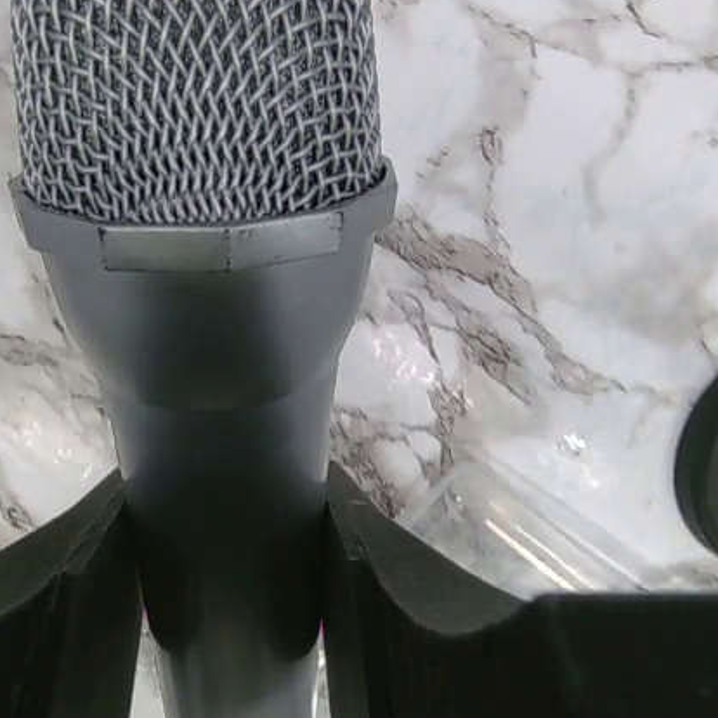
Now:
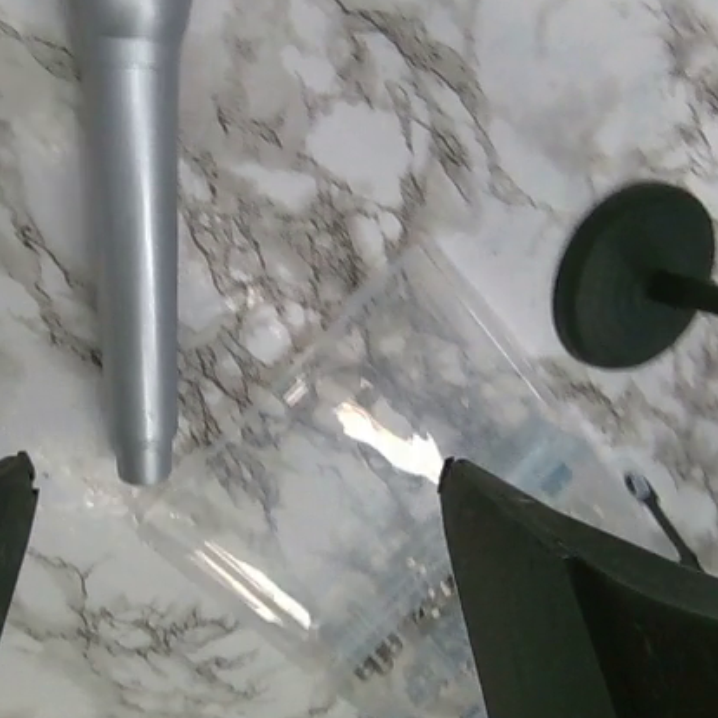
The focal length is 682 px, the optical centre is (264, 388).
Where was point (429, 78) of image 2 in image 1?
[445, 277]
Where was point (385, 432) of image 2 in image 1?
hidden
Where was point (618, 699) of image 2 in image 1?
on the gripper
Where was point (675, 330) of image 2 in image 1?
out of view
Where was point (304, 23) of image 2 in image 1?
hidden
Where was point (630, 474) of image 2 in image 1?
out of view
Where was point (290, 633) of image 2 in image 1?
out of view
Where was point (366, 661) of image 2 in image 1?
out of view
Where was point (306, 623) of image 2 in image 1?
out of view
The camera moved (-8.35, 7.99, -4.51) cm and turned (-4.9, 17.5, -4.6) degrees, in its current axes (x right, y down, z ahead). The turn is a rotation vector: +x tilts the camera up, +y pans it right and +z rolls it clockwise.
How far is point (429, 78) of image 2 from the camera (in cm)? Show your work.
Same point in image 1: (445, 277)
Lens distortion: small
Corrected for the turn = (445, 277) rotated by (4.9, -17.5, 4.6) degrees = (244, 227)
Shift in x = 244 − 429 = -185 px
Pixels from centre = 244 − 264 = -20 px
Depth = (focal length × move right − pixels from centre × move ahead) ÷ shift = (682 × (-8.35) − (-20) × (-4.51)) ÷ (-185) = (-5694.7 − 90.2) ÷ (-185) = -5784.9 ÷ (-185) = 31.3 cm
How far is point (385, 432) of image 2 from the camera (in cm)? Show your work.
Same point in image 1: hidden, so can't triangulate
Estimated depth ≈ 37.3 cm
